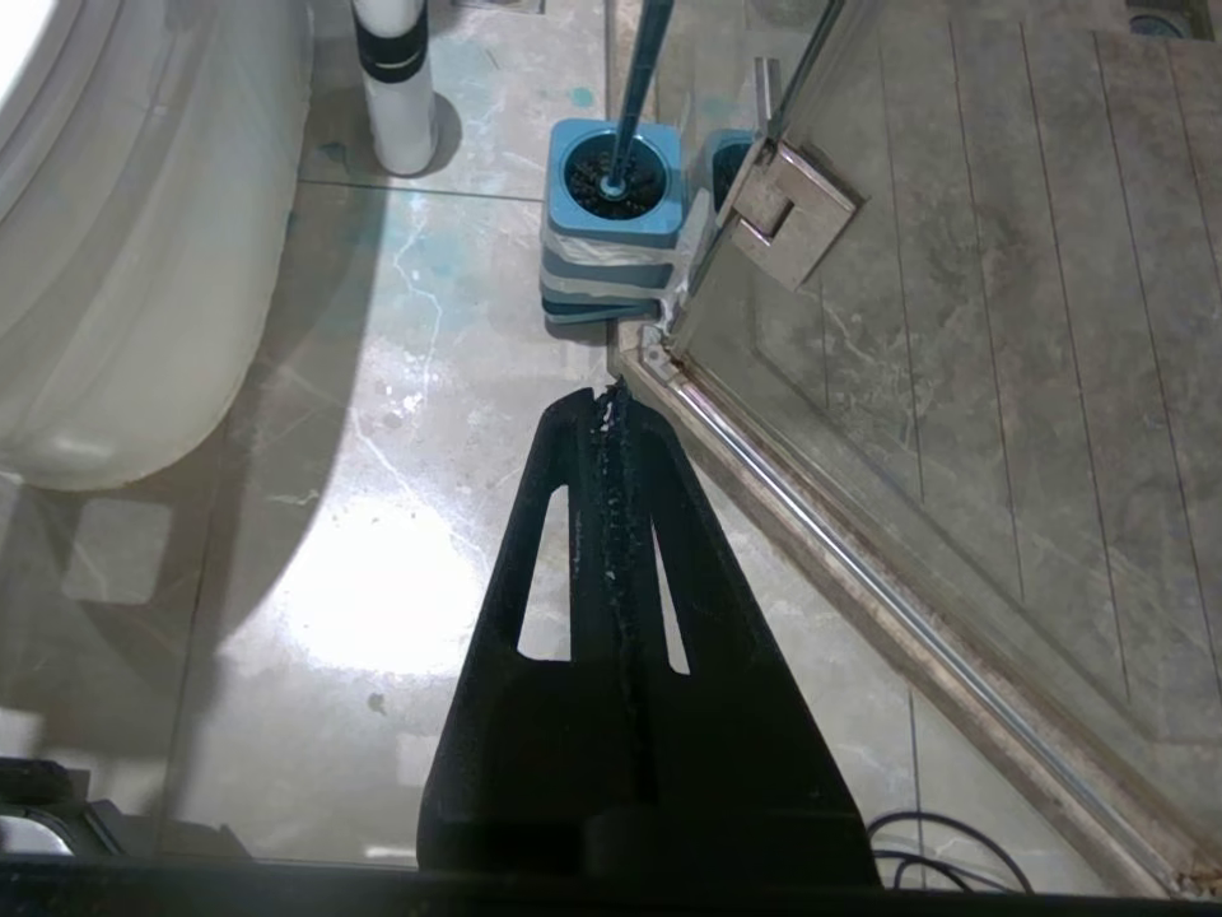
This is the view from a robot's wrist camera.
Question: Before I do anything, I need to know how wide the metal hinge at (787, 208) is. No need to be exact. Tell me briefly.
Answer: Probably around 7 centimetres.

